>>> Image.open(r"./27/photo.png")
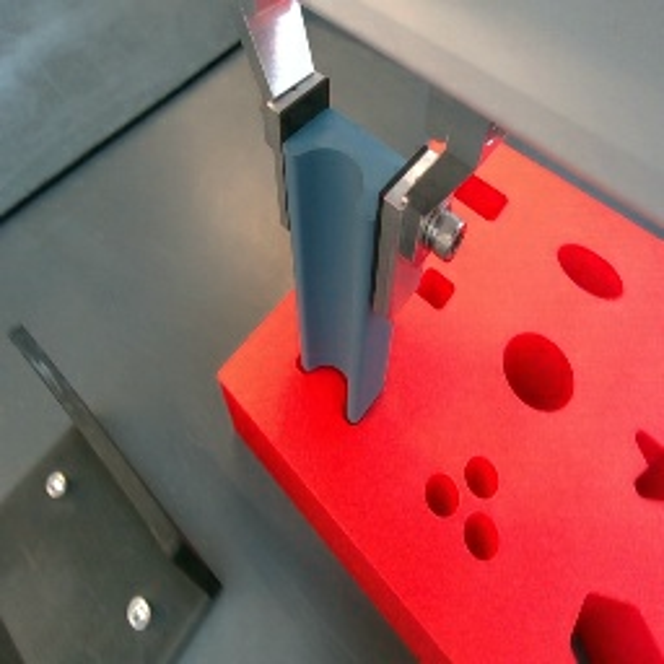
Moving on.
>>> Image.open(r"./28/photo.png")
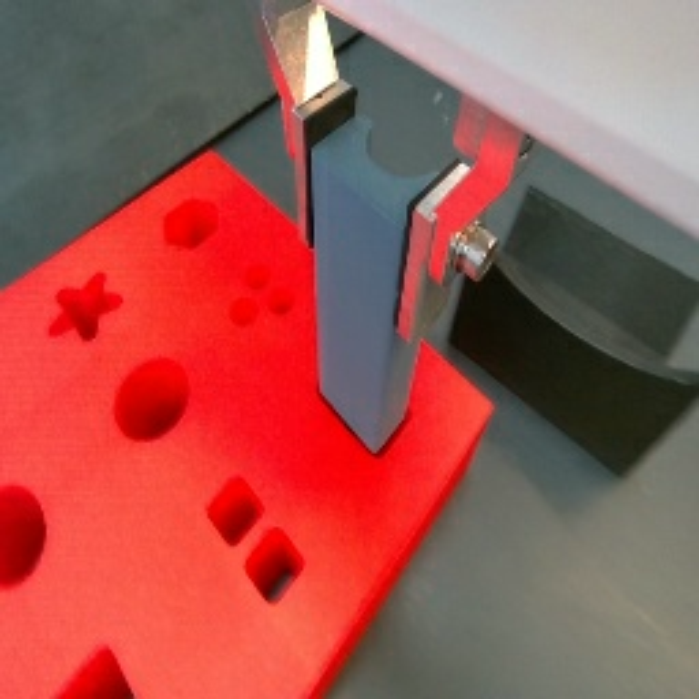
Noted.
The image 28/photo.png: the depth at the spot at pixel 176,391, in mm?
Estimated at 227 millimetres.
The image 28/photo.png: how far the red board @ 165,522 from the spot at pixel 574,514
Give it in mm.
Roughly 208 millimetres.
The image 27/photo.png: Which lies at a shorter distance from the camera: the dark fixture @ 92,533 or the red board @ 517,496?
The red board, it seems.
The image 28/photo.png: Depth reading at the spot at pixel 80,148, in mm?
Somewhere near 318 millimetres.
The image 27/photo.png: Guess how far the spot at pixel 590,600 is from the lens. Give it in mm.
167 millimetres.
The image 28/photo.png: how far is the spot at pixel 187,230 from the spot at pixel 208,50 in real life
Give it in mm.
Best guess: 169 millimetres.
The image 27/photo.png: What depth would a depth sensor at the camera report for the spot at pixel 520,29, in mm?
About 66 millimetres from the camera.
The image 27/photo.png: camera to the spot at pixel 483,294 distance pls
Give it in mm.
Maybe 227 millimetres.
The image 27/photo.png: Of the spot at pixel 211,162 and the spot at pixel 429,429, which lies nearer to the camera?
It's the spot at pixel 429,429.
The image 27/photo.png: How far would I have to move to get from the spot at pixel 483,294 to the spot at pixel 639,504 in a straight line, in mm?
My estimate is 101 millimetres.
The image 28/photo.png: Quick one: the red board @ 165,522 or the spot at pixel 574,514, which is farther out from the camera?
The spot at pixel 574,514 is farther.
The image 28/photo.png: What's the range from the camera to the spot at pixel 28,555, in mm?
About 201 millimetres.
